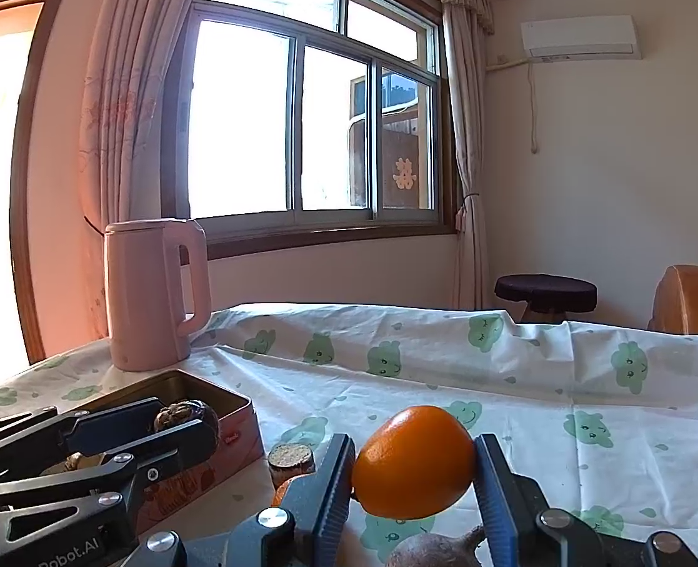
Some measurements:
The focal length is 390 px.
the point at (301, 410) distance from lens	14.3 inches
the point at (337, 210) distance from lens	72.6 inches
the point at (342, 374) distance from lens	17.7 inches
